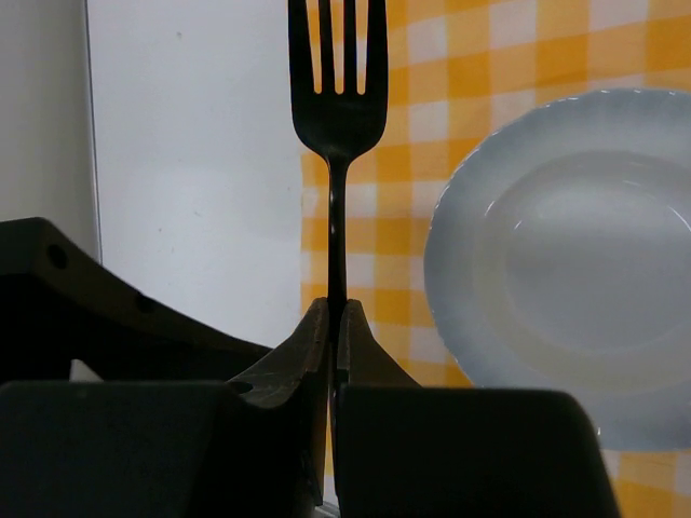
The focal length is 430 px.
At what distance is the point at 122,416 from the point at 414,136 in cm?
27.1

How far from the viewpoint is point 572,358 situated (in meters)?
0.240

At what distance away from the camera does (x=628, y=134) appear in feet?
0.670

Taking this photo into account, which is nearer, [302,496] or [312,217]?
[302,496]

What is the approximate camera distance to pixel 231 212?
1.269 ft

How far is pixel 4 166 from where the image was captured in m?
0.473

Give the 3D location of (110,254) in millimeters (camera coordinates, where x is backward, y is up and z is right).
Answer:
(-497, 2, -289)

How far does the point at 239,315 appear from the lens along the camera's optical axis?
0.396 meters

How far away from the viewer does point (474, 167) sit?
9.38 inches

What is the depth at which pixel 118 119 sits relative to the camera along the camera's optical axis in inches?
18.13

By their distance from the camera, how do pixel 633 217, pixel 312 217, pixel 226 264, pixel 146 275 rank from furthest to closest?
1. pixel 146 275
2. pixel 226 264
3. pixel 312 217
4. pixel 633 217

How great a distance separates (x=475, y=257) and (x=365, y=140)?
0.490 feet

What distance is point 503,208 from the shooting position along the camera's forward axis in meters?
0.246

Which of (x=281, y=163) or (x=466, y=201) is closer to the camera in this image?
(x=466, y=201)

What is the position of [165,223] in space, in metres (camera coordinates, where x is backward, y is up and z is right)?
(-0.438, 0.033, -0.197)

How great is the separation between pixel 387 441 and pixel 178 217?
0.438 m

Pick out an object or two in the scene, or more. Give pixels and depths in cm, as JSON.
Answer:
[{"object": "black fork", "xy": [336, 97], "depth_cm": 12.0}, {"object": "plate", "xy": [572, 271], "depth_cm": 24.0}]

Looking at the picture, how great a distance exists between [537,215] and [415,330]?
0.366 feet
